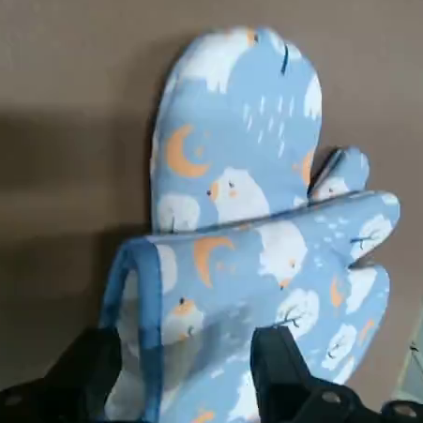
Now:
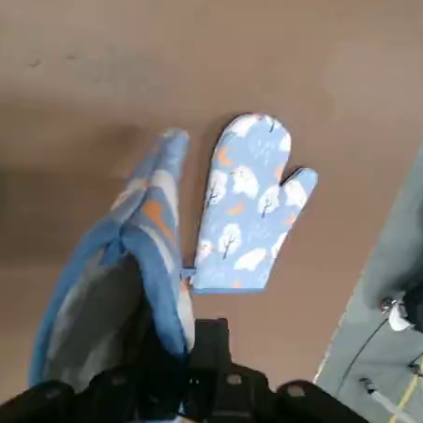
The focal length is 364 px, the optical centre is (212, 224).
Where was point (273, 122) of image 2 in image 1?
[284, 45]
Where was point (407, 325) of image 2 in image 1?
hidden
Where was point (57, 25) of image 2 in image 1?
out of view
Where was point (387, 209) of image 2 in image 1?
out of view
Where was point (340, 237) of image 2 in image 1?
[398, 258]
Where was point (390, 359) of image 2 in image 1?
hidden
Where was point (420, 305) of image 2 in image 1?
hidden
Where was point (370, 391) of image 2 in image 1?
hidden
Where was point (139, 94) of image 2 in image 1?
out of view
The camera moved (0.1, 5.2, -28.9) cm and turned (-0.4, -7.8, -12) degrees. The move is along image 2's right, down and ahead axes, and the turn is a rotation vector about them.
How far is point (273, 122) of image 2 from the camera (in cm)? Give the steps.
In image 1: (284, 45)
Lens distortion: small
Without the rotation = (284, 45) rotated by (0.4, 7.8, 12) degrees = (376, 59)
Disparity in x = 376 − 273 = 103 px
Pixels from centre = 376 − 212 = 164 px
Depth = (focal length × move right − pixels from centre × move ahead) ÷ disparity = (364 × 0.1 − 164 × (-28.9)) ÷ 103 = (36.4 − (-4739.6)) ÷ 103 = 4776 ÷ 103 = 46.4 cm
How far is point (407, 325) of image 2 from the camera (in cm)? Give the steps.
In image 1: hidden, so can't triangulate
Estimated depth ≈ 202.4 cm
